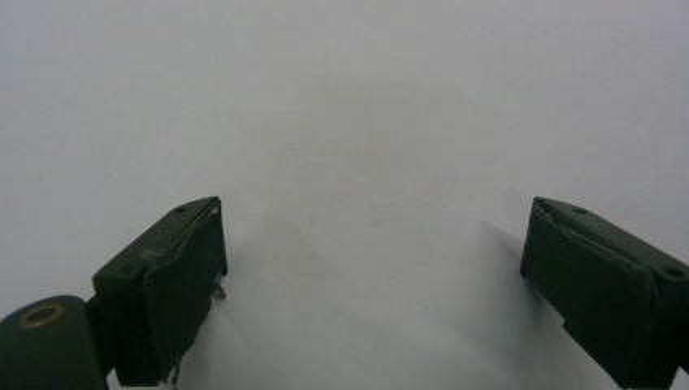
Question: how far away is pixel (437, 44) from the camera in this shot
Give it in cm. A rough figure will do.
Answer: Approximately 15 cm.

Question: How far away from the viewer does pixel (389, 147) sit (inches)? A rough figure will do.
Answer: Estimated at 5 in.

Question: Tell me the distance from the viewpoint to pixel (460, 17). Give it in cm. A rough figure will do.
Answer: 16 cm from the camera.

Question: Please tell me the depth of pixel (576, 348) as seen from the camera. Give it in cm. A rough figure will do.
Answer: I'd say 9 cm.

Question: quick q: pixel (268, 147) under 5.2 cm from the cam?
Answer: no

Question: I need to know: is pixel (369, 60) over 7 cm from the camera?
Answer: yes

